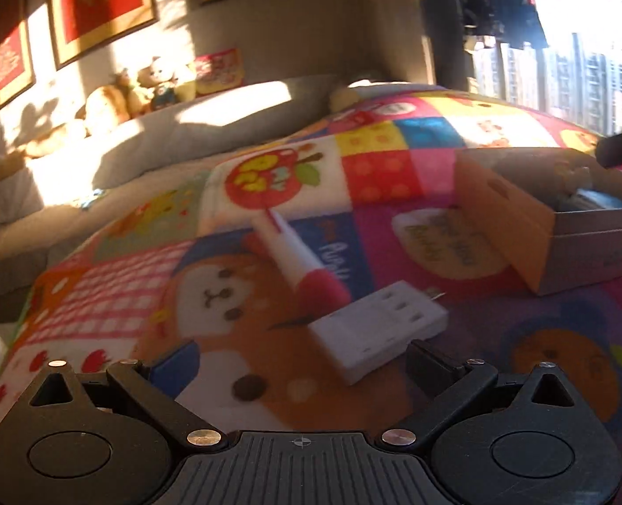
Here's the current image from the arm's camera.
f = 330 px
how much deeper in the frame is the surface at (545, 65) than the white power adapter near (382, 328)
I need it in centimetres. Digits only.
169.4
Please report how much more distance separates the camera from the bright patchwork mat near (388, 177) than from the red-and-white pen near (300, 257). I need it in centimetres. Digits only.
15.8
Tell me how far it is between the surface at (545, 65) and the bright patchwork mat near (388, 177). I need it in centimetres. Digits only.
278.9
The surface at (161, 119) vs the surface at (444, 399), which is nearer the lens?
surface at (444, 399)
